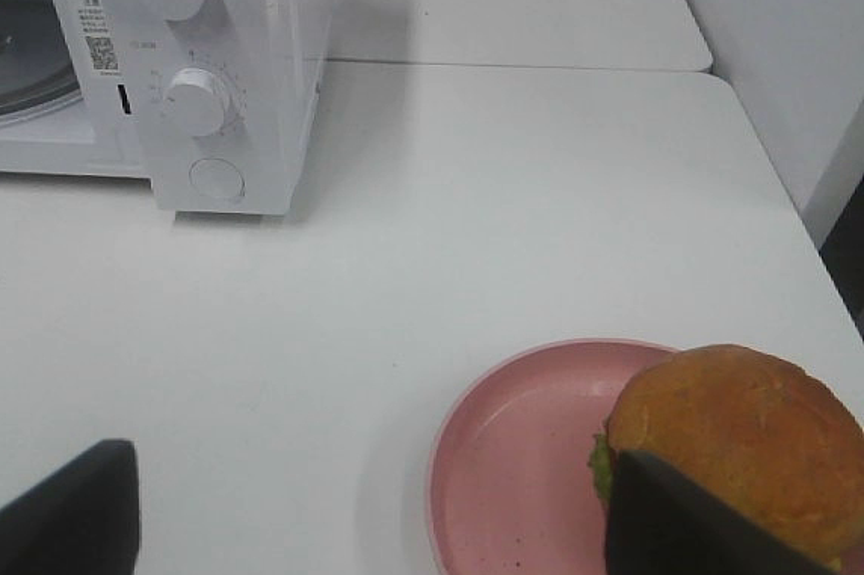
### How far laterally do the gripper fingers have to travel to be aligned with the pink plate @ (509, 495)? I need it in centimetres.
7.0 centimetres right

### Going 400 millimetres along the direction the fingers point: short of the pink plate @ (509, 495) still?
no

